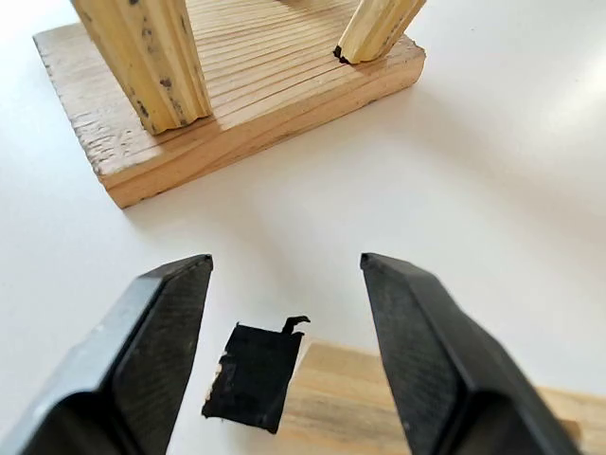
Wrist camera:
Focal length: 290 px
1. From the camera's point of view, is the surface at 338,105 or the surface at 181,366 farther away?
surface at 338,105
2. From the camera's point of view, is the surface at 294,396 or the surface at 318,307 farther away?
surface at 318,307
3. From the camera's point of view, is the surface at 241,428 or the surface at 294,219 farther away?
surface at 294,219
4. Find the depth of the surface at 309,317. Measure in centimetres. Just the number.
12.5
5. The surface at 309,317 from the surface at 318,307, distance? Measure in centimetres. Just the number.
0.6
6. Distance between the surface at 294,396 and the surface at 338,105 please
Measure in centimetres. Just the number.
17.0
